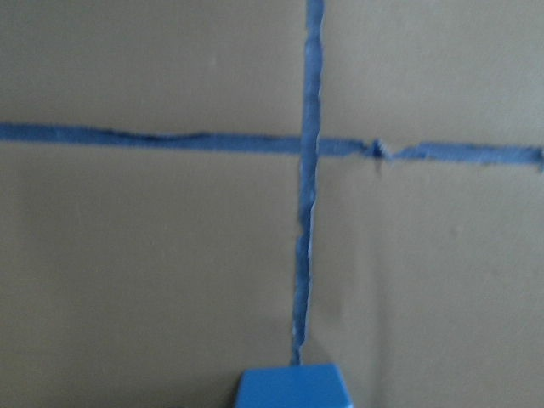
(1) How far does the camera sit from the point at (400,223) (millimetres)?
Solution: I'd say 211mm.
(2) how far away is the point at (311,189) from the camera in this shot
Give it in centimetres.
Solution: Maybe 21.1cm.
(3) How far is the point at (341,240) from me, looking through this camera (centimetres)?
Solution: The depth is 21.1cm.
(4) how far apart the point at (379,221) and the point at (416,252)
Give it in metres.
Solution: 0.026m
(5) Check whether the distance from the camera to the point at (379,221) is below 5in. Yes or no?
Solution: no
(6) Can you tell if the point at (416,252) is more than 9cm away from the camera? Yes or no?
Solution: yes
